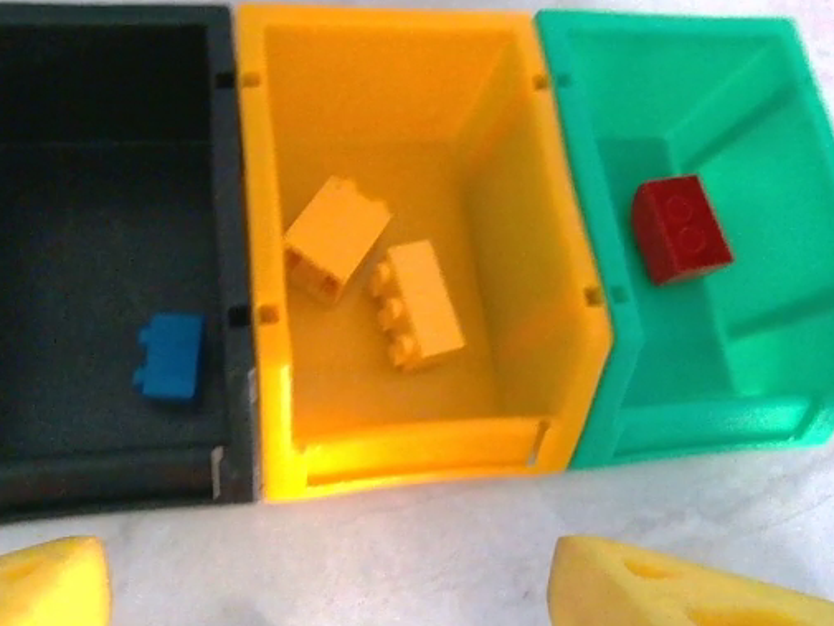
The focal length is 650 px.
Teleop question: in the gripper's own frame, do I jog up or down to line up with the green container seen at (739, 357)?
down
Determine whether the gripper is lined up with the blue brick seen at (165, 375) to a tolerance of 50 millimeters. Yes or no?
no
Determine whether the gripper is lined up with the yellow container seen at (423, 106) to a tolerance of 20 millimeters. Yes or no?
no
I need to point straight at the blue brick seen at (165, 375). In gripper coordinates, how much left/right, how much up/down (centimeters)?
6.0 left; 5.0 down
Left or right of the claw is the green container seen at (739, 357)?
right
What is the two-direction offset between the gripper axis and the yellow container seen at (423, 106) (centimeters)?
4.5 right; 3.3 up
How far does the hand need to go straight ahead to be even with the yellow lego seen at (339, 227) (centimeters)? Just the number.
19.2
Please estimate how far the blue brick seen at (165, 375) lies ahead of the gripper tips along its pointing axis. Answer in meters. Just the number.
0.143
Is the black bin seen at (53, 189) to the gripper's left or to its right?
left
